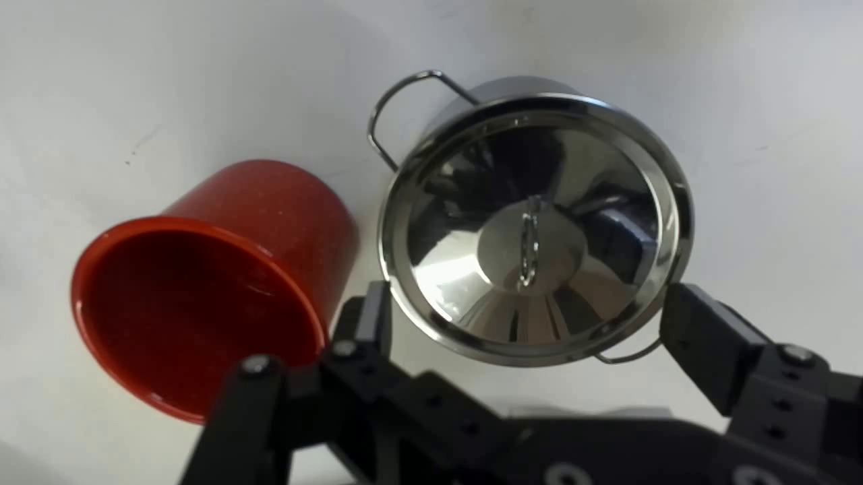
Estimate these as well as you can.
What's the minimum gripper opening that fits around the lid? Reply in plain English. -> 0.099 m, roughly.
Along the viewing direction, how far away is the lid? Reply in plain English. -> Its depth is about 0.159 m.
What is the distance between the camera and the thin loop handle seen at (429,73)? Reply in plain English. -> Looks like 0.205 m.
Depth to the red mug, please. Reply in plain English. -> 0.244 m from the camera.
